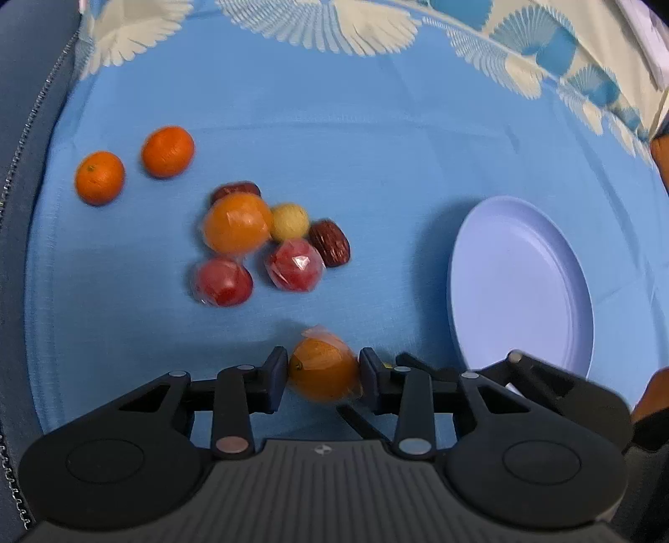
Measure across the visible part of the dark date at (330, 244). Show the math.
Physical span ≈ 3.4 cm
Edge pixels: (315, 221), (344, 264)
Span in pixels = sqrt((344 - 315)^2 + (264 - 221)^2) = 52 px
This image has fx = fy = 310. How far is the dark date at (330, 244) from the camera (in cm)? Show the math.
Depth = focal length * physical span / span in pixels = 310 * 3.4 / 52 = 20.3 cm
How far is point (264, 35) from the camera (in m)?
0.258
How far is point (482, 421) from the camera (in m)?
0.064
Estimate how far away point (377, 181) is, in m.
0.240
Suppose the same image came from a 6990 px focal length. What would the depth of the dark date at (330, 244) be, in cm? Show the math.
Depth = focal length * physical span / span in pixels = 6990 * 3.4 / 52 = 457.0 cm
